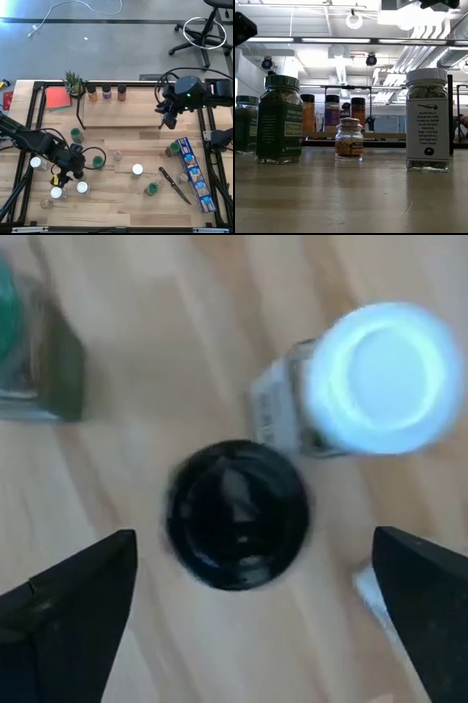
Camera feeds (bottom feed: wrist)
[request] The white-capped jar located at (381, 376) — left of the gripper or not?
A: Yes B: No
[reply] B
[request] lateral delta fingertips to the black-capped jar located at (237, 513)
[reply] left by 0.1 in
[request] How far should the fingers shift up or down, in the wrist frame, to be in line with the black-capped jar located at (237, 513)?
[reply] up by 0.1 in
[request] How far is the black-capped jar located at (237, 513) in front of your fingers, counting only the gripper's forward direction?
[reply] 0.5 in
